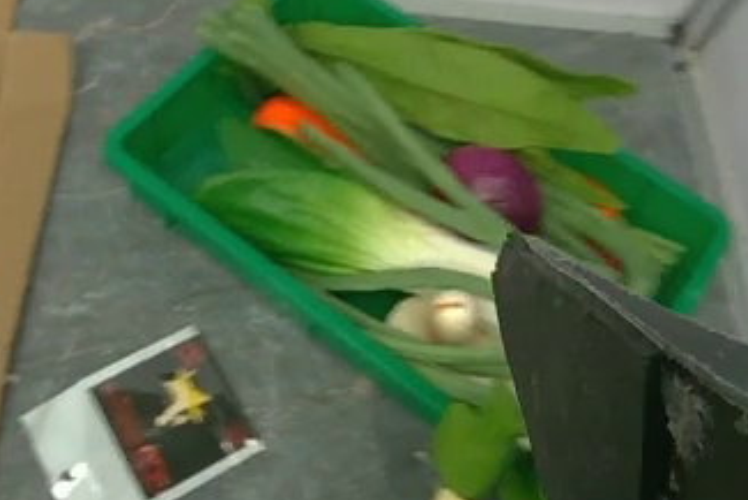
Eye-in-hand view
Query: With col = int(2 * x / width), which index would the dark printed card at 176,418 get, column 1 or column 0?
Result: column 0
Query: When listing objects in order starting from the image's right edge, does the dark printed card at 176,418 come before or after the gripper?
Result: after
